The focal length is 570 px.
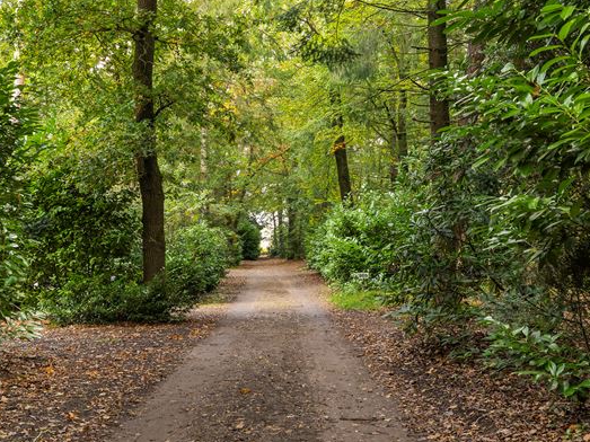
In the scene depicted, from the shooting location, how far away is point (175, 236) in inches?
691

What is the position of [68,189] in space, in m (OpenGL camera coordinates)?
(-4.92, 0.67, -12.08)

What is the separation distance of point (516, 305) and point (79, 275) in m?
9.22

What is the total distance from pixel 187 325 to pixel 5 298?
18.7ft

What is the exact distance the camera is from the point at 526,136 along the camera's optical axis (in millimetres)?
3105

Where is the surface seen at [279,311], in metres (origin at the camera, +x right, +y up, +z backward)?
(-0.39, -2.21, -13.91)

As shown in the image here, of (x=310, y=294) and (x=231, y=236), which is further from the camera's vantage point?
(x=231, y=236)

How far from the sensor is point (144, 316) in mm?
11251

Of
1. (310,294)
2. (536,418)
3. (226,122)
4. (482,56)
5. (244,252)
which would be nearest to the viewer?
(536,418)

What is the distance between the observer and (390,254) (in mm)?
7668

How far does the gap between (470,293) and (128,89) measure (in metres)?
7.94

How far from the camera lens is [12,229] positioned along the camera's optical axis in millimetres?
6118

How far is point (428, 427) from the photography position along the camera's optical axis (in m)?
5.19

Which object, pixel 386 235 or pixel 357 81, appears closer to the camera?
pixel 386 235

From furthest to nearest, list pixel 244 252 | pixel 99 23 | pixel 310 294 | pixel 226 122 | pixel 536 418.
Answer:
1. pixel 244 252
2. pixel 310 294
3. pixel 226 122
4. pixel 99 23
5. pixel 536 418

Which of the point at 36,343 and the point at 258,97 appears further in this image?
the point at 258,97

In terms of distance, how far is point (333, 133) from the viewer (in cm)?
1998

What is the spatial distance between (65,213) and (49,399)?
7205mm

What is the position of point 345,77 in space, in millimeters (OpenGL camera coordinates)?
(1294, 3692, -14630)

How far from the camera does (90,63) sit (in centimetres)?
1216

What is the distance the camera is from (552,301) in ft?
16.6

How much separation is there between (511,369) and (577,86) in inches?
158

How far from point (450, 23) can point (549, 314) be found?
2672 mm
